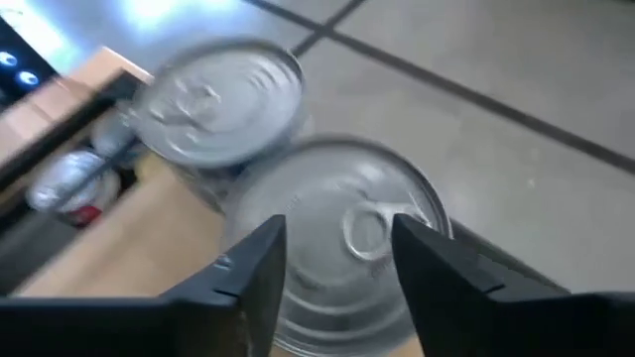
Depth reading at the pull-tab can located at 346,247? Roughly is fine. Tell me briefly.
Depth: 11cm.
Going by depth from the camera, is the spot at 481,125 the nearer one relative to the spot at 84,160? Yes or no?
no
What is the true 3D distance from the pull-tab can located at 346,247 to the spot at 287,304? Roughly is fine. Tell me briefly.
Straight line: 3cm.
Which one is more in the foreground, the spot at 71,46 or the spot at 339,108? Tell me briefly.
The spot at 339,108 is nearer.
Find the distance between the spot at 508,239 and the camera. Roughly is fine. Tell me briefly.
Estimated at 117cm.
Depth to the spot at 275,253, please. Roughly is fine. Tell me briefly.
Roughly 8cm.
